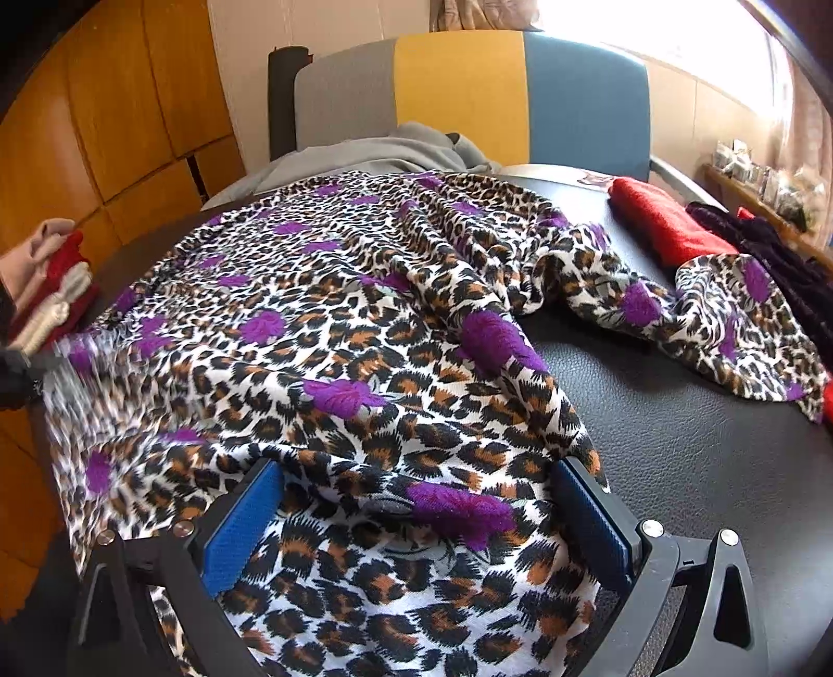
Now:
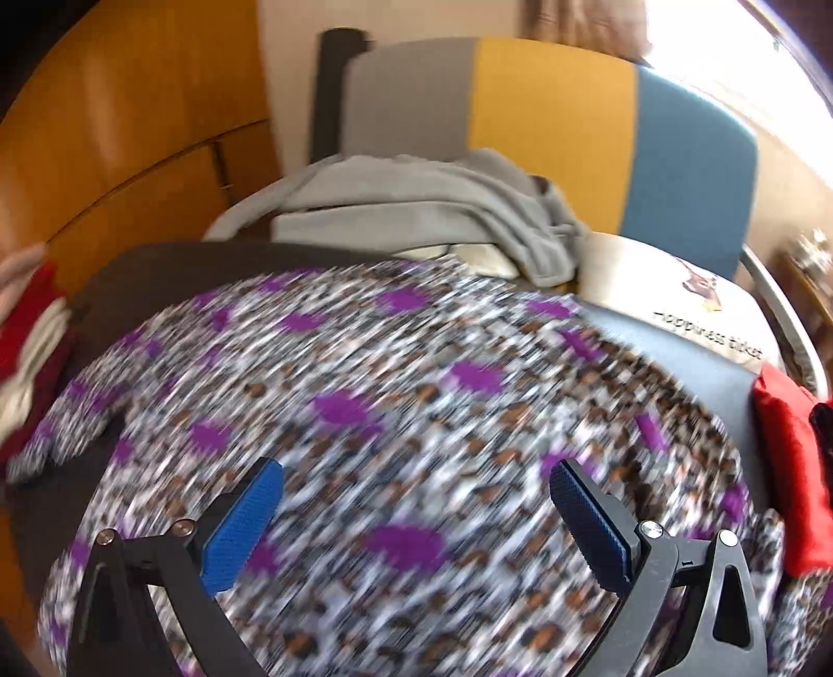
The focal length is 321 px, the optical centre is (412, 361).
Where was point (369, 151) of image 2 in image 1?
[322, 142]
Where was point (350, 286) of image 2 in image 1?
[290, 195]
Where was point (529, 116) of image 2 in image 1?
[439, 91]
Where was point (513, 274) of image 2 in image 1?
hidden
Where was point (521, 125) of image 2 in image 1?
[433, 98]
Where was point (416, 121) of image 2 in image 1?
[354, 112]
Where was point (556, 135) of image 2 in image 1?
[461, 100]
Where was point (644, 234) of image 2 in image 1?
[553, 163]
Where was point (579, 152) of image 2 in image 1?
[482, 109]
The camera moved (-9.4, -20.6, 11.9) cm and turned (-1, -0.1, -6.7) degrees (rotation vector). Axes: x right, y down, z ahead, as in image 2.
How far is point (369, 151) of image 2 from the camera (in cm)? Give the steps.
In image 1: (322, 142)
Lens distortion: too large to triangulate
Depth: about 69.5 cm
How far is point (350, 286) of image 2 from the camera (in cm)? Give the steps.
In image 1: (290, 195)
Lens distortion: too large to triangulate
Depth: about 28.7 cm
